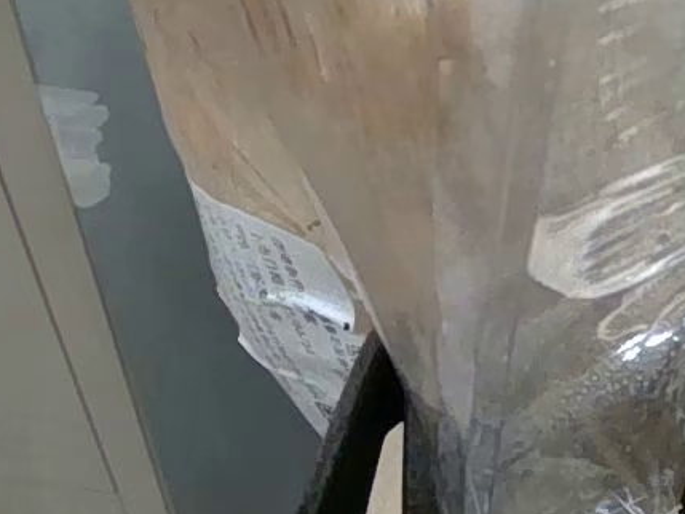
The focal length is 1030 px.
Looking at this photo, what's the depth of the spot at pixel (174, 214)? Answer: Approximately 68.4 cm.
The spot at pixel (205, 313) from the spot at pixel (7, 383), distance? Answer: Approximately 32.8 cm.
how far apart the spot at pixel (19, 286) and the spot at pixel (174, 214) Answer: Approximately 26.6 cm.
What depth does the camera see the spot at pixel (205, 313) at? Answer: Approximately 74.9 cm.
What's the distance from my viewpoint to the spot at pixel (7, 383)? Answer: Approximately 98.9 cm.
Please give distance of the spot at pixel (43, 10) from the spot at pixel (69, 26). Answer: Approximately 1.5 cm.
